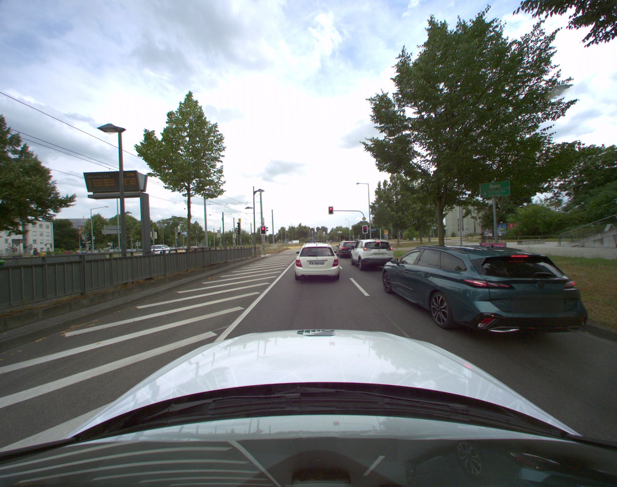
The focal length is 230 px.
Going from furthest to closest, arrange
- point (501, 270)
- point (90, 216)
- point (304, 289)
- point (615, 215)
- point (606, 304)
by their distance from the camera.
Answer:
point (90, 216) > point (615, 215) > point (304, 289) > point (606, 304) > point (501, 270)

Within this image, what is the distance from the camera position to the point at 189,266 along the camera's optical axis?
978 cm

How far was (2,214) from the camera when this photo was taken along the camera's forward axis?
22724mm

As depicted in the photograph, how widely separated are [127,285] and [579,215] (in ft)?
191

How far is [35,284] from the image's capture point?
4.35 metres

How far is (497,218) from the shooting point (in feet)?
167

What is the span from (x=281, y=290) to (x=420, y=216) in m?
40.0

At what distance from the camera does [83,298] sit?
201 inches

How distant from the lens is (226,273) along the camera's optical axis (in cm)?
1147

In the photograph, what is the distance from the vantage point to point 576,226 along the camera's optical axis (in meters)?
35.5

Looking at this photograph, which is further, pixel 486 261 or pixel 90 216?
pixel 90 216

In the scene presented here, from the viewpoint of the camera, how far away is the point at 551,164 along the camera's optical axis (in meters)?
7.15

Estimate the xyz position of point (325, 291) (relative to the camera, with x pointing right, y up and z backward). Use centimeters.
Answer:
(38, -154, -729)

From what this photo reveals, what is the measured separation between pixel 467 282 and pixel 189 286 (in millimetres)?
8275

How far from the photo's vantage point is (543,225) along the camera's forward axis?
38.9m

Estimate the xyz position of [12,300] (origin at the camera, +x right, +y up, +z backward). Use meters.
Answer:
(-5.23, -1.01, -4.02)

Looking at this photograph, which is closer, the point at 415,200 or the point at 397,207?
the point at 415,200

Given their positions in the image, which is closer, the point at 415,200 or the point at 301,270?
the point at 301,270

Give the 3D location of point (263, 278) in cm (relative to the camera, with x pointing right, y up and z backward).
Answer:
(-207, -151, -974)

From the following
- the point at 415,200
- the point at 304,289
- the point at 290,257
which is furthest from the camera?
the point at 290,257

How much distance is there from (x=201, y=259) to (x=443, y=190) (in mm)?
11671

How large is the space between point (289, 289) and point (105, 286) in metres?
4.75

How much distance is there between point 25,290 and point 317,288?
6.31m
